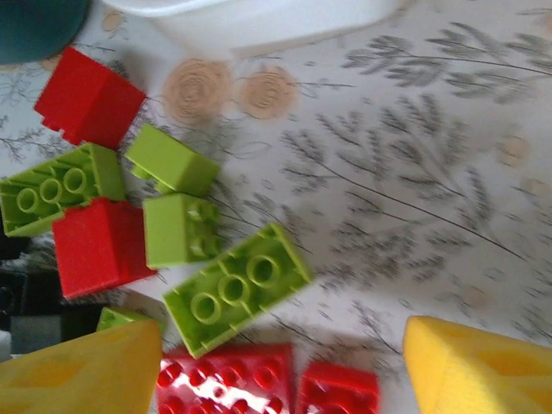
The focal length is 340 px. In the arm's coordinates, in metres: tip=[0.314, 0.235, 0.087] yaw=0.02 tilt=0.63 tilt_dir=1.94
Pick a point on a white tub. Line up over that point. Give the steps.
White tub: pixel (219, 29)
Going straight down, the gripper lands at: (317, 302)
Gap right in the image ~ -0.032 m
Gap up in the image ~ 0.117 m
Image right, in the arm's axes = (cos(yaw), sin(yaw)) = (cos(0.02), sin(0.02)) = (1.000, 0.020)
Image up, in the arm's axes = (-sin(yaw), cos(yaw)) = (-0.020, 1.000)
Move = gap right * image right + gap up * image up = -0.032 * (1.000, 0.020) + 0.117 * (-0.020, 1.000) = (-0.034, 0.116) m
Goal = tip + move = (0.314, 0.235) + (-0.034, 0.116) = (0.280, 0.351) m
Length of the move = sqrt((-0.034)**2 + 0.116**2) = 0.121 m
Lined up before the move (within 0.02 m)? 0.121 >= 0.02, so no
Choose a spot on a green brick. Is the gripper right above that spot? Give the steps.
Green brick: pixel (263, 271)
Going straight down, the gripper lands at: (317, 302)
Gap right in the image ~ -0.022 m
Gap up in the image ~ 0.015 m
Image right, in the arm's axes = (cos(yaw), sin(yaw)) = (cos(0.02), sin(0.02)) = (1.000, 0.020)
Image up, in the arm's axes = (-sin(yaw), cos(yaw)) = (-0.020, 1.000)
Move = gap right * image right + gap up * image up = -0.022 * (1.000, 0.020) + 0.015 * (-0.020, 1.000) = (-0.022, 0.015) m
Goal = tip + move = (0.314, 0.235) + (-0.022, 0.015) = (0.292, 0.250) m
Length of the move = sqrt((-0.022)**2 + 0.015**2) = 0.027 m
Lined up (within 0.02 m)? 0.027 >= 0.02, so no
